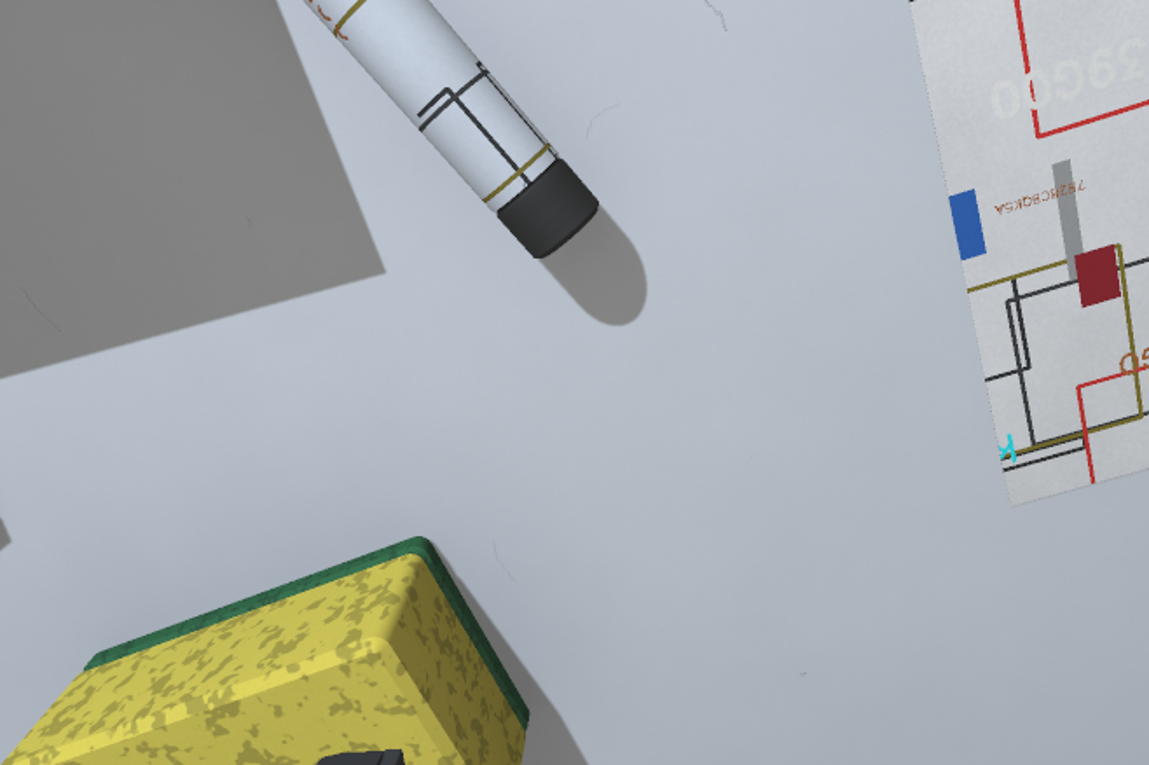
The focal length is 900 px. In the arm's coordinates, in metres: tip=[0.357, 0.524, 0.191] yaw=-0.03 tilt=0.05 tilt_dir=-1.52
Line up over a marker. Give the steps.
Marker: at (440, 89)
Where the gripper would land: (724, 368)
Offset right in the picture ≈ -0.048 m
Offset up in the picture ≈ 0.059 m
Picture right, in the arm's axes = (cos(yaw), sin(yaw)) = (cos(-0.03), sin(-0.03)) = (1.000, -0.030)
Picture up, in the arm's axes = (-sin(yaw), cos(yaw)) = (0.030, 1.000)
Move = offset right × picture right + offset up × picture up = -0.048 × (1.000, -0.030) + 0.059 × (0.030, 1.000) = (-0.046, 0.060) m
Target = tip + move = (0.357, 0.524) + (-0.046, 0.060) = (0.311, 0.584) m
Distance to move = √((-0.046)² + 0.060²) = 0.076 m
Lined up to begin with (within 0.02 m)? 0.076 ≥ 0.02, so no
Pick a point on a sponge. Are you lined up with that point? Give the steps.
Sponge: at (292, 689)
Where the gripper would land: (724, 368)
Offset right in the picture ≈ -0.085 m
Offset up in the picture ≈ -0.045 m
Picture right, in the arm's axes = (cos(yaw), sin(yaw)) = (cos(-0.03), sin(-0.03)) = (1.000, -0.030)
Picture up, in the arm's axes = (-sin(yaw), cos(yaw)) = (0.030, 1.000)
Move = offset right × picture right + offset up × picture up = -0.085 × (1.000, -0.030) + (-0.045) × (0.030, 1.000) = (-0.086, -0.042) m
Target = tip + move = (0.357, 0.524) + (-0.086, -0.042) = (0.271, 0.482) m
Distance to move = √((-0.086)² + (-0.042)²) = 0.096 m
Lined up (within 0.02 m)? 0.096 ≥ 0.02, so no
